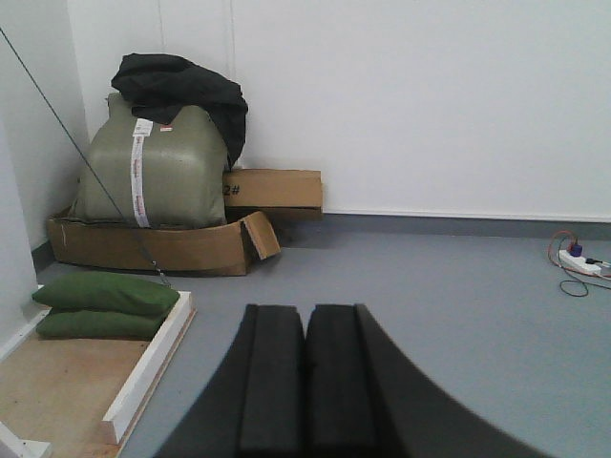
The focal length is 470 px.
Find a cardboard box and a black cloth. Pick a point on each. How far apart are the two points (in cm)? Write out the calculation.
Cardboard box: pixel (223, 250), depth ≈ 196.3 cm
Black cloth: pixel (162, 83), depth ≈ 200.7 cm
Gap across the image ≈ 75.2 cm
Depth gap = 200.7 - 196.3 = 4.4 cm
Total distance = √(gap across the image² + depth gap²) = √(75.2² + 4.4²) = 75.3 cm
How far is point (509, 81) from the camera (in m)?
2.180
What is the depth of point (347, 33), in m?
2.169
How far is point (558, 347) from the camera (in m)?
1.578
